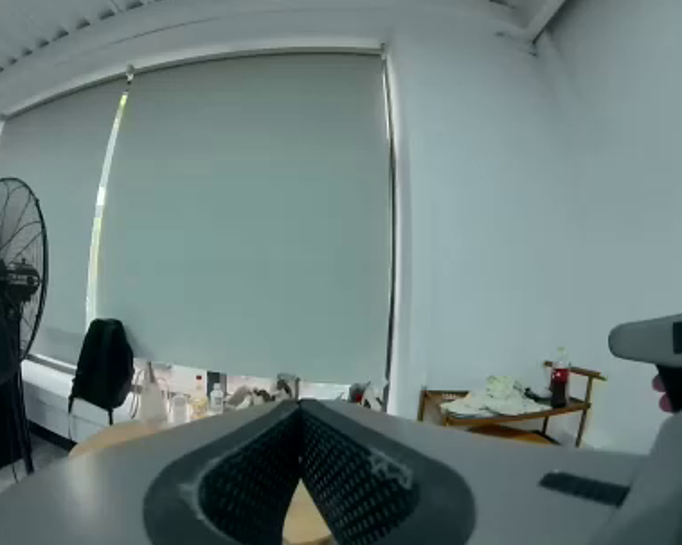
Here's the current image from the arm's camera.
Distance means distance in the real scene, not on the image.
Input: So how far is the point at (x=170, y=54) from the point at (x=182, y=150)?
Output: 0.78 m
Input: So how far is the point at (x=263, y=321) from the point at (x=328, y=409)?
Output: 1.26 m
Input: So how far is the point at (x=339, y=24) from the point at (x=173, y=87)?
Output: 1.11 m
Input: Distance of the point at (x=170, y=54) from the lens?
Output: 1.29 m
